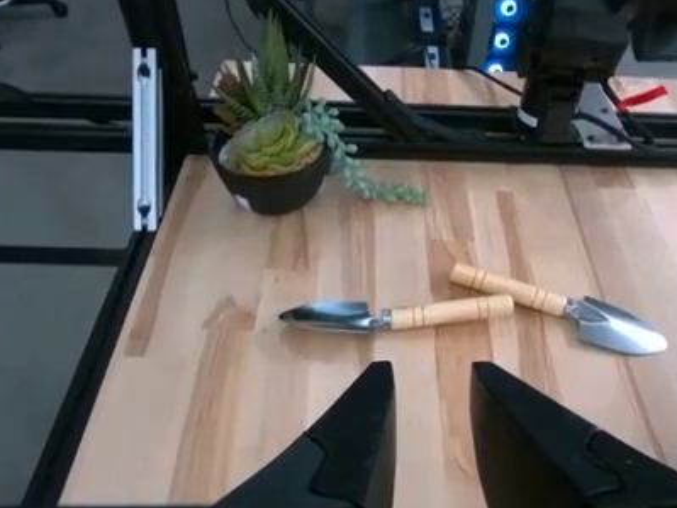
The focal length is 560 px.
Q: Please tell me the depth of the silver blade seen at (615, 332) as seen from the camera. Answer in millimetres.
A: 417 mm.
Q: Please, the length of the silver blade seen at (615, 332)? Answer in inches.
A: 3.1 in.
